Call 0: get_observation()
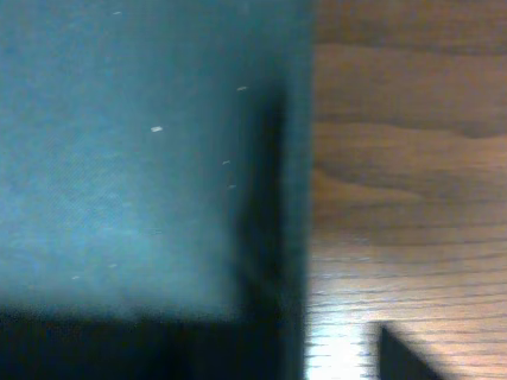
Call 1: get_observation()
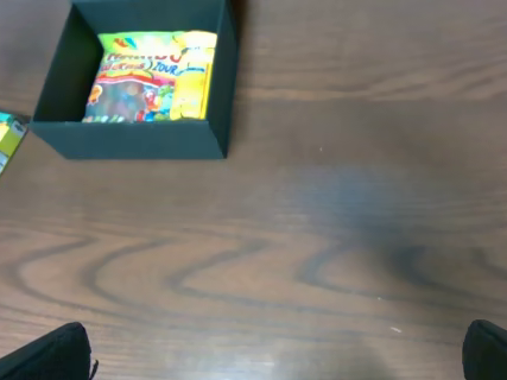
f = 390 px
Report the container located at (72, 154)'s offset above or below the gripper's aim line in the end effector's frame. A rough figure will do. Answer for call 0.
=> 3cm up
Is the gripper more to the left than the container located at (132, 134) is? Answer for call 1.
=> No
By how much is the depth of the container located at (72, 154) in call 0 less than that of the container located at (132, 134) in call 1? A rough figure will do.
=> 28cm
